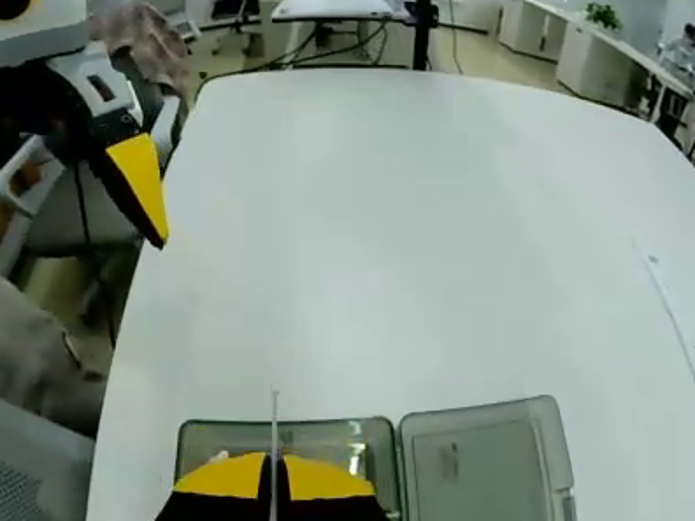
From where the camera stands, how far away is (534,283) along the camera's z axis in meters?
0.314

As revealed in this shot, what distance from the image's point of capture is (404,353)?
260 millimetres

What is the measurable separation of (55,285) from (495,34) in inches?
204.58

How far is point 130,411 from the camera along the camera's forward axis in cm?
21.0

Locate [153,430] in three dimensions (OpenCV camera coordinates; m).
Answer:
(-0.125, 0.113, 0.203)

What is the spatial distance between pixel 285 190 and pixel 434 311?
0.635 ft

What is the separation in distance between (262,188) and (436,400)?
0.265 meters

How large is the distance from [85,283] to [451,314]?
1412 millimetres

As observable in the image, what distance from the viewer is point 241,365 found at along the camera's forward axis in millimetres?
244

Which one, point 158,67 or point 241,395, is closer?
point 241,395

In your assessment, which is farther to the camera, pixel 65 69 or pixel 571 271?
pixel 571 271

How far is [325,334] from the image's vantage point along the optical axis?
26.6 cm

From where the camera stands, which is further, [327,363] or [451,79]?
[451,79]

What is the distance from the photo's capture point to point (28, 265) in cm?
121.9

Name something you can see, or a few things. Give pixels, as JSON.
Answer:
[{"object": "clear divider", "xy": [272, 420]}]

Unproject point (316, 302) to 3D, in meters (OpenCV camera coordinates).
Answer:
(-0.023, 0.032, 0.284)

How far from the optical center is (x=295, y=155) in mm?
420

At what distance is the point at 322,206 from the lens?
36.1cm
